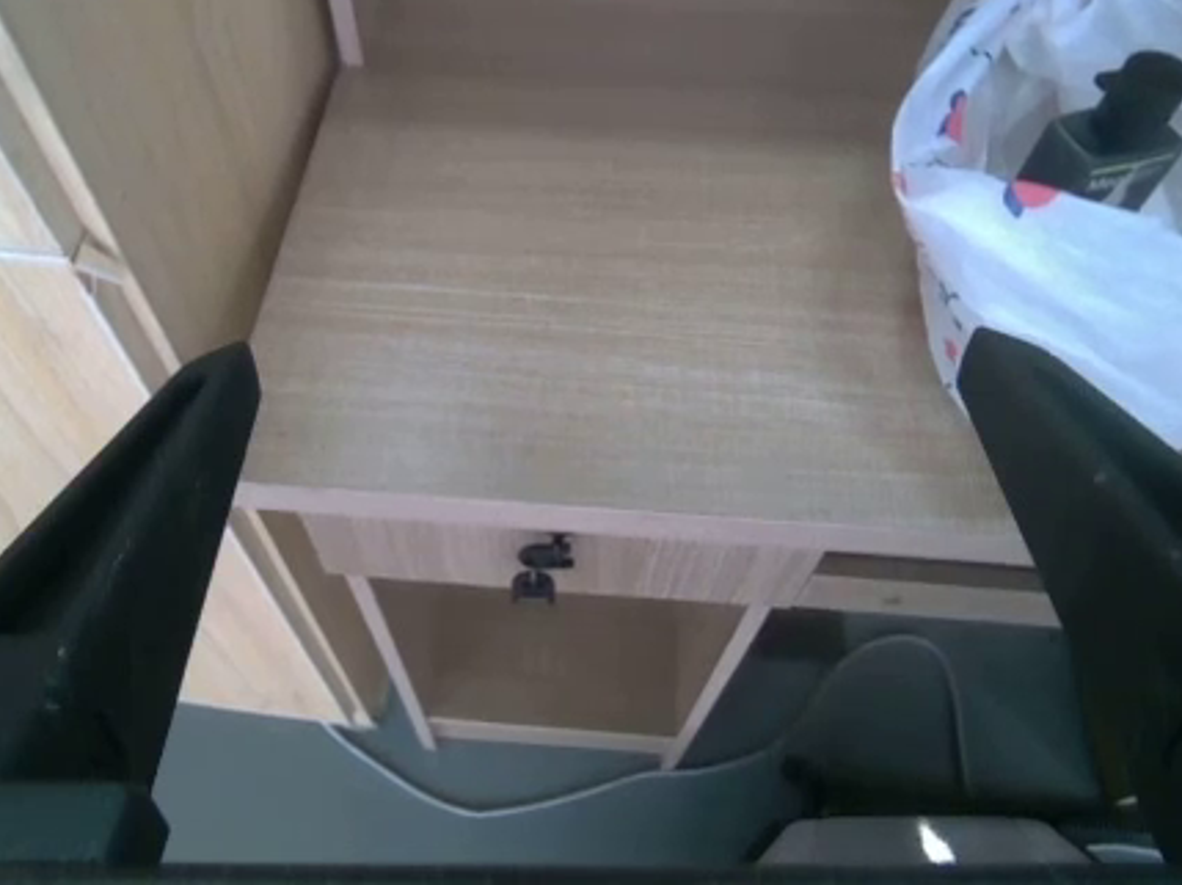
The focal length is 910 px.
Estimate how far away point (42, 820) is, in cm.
6.3
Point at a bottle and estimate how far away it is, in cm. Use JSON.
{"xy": [1106, 153], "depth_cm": 42.9}
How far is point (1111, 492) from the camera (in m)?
0.094
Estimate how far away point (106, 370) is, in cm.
43.7
